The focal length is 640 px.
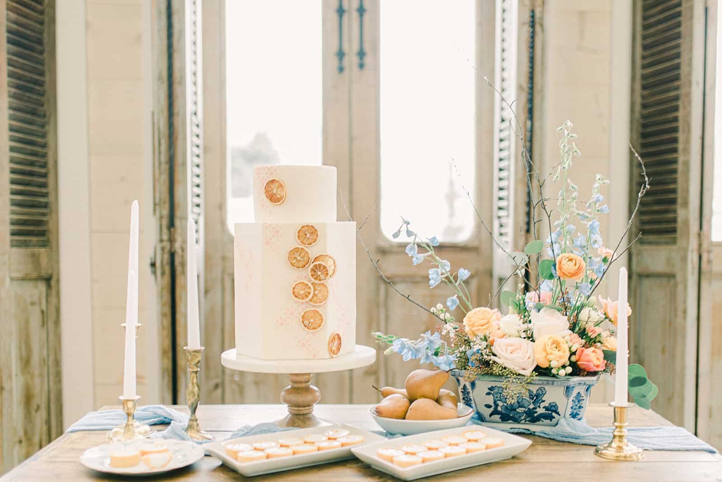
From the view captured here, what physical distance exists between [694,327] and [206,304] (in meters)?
1.78

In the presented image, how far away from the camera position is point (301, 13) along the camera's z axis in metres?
2.53

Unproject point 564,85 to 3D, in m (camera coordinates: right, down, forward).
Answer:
(0.72, -0.55, 2.26)

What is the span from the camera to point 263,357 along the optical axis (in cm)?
124

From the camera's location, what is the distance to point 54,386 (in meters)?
2.22

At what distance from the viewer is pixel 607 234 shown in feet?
7.53

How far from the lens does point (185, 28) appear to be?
2330mm

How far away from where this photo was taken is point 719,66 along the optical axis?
7.57 ft

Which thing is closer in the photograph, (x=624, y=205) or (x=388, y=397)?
(x=388, y=397)

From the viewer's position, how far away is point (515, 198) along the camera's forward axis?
2.36 metres

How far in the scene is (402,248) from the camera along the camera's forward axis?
2.50 m

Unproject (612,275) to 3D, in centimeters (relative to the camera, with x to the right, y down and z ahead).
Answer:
(90, 12, 227)

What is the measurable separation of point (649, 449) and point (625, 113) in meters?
1.48

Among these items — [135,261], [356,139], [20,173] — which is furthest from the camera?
[356,139]

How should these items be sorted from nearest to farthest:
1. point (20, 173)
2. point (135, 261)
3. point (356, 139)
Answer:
point (135, 261) < point (20, 173) < point (356, 139)

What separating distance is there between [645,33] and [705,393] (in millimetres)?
1291

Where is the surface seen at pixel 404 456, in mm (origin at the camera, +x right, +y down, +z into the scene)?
(69, 341, 1008)

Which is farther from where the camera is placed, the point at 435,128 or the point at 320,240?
the point at 435,128

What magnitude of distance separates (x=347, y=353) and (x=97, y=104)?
1.44 meters

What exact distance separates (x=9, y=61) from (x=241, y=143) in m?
0.84

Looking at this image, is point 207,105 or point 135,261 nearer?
point 135,261

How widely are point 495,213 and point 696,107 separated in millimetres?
792

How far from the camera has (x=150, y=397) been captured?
225 cm
